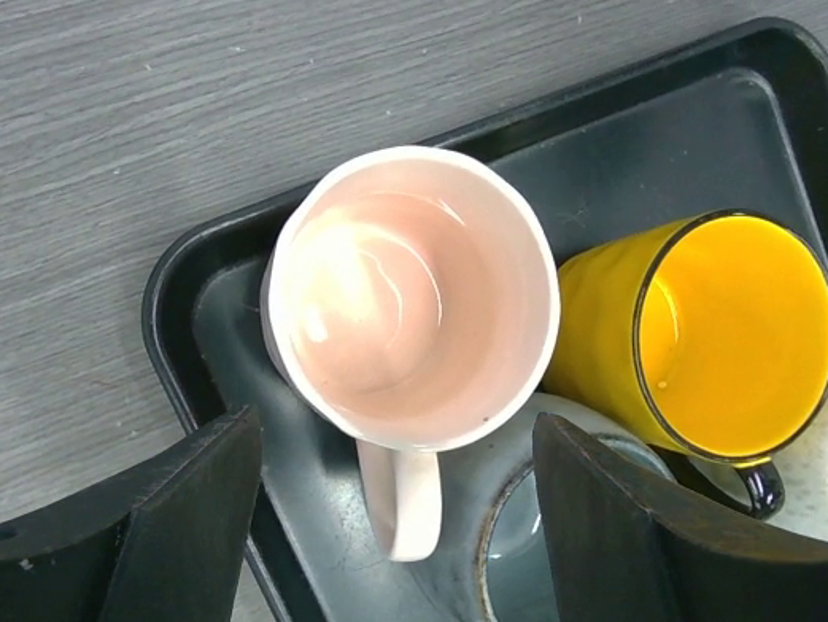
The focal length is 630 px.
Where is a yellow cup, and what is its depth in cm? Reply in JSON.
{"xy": [698, 328], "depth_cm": 27.9}
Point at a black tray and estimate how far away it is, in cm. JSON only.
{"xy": [733, 121], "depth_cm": 31.3}
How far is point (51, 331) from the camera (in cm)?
23.2
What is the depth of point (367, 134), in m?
0.263
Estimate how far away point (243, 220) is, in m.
0.229
